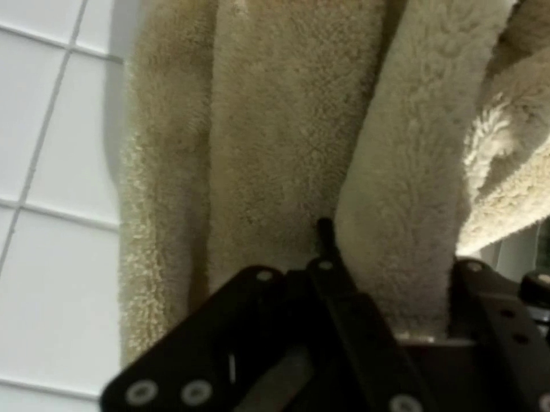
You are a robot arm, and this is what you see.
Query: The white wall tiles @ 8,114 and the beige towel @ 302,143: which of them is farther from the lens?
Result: The white wall tiles.
